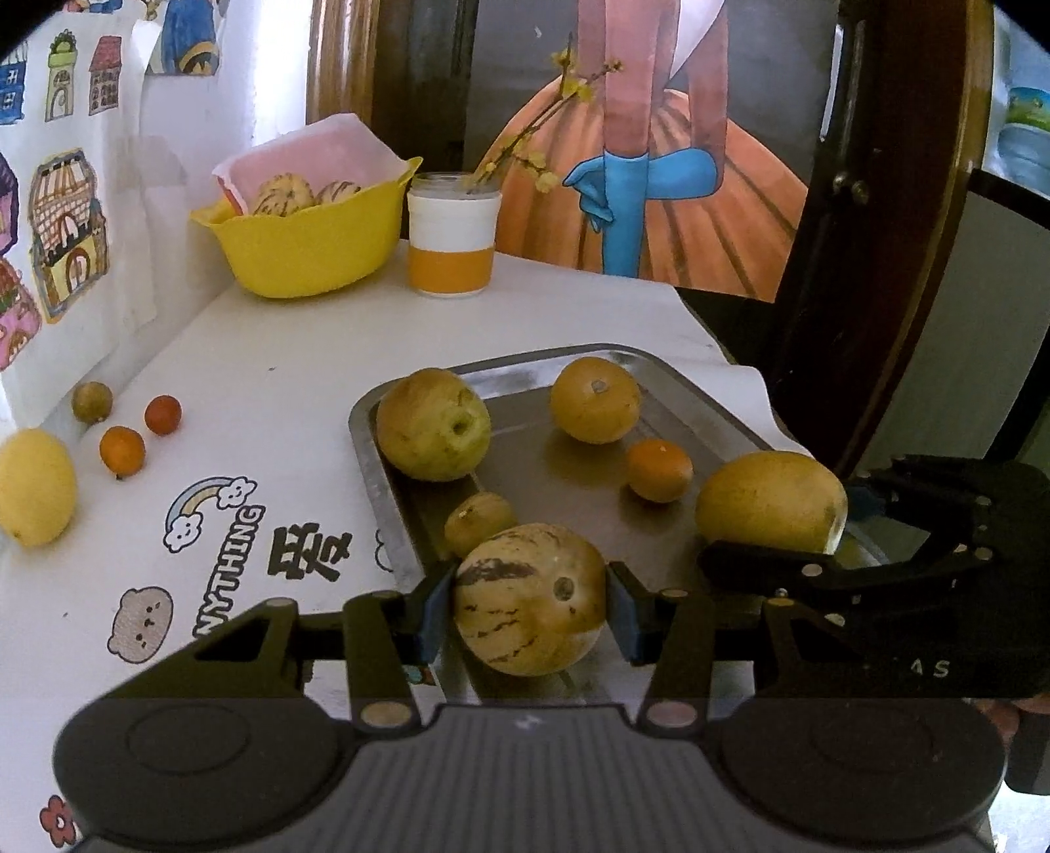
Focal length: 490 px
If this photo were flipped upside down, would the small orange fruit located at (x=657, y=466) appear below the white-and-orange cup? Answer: No
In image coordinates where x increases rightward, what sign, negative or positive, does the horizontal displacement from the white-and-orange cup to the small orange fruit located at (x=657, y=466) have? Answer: Positive
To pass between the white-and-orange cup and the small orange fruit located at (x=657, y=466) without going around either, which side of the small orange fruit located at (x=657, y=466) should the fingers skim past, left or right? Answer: Left
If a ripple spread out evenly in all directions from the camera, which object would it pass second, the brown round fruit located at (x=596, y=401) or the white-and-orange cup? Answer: The white-and-orange cup
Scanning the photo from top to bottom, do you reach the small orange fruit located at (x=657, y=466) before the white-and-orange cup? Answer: No
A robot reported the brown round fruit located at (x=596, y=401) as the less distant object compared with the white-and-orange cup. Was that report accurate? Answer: Yes
